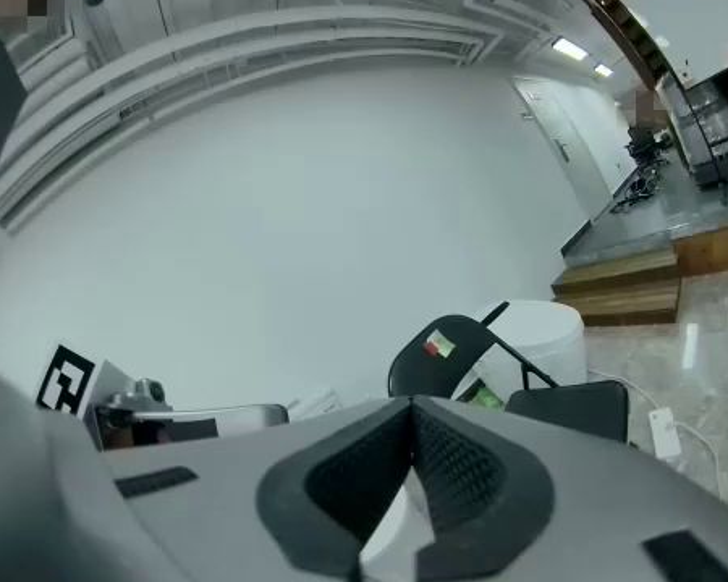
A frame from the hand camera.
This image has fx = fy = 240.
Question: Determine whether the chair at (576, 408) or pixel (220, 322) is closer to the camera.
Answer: The chair at (576, 408).

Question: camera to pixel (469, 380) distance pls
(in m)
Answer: 1.469 m.

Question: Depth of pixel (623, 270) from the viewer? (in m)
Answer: 1.154 m.

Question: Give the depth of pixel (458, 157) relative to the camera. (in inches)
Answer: 66.8 in.

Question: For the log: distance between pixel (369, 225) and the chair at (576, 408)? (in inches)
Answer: 52.5 in.

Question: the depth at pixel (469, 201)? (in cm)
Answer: 166.1 cm.

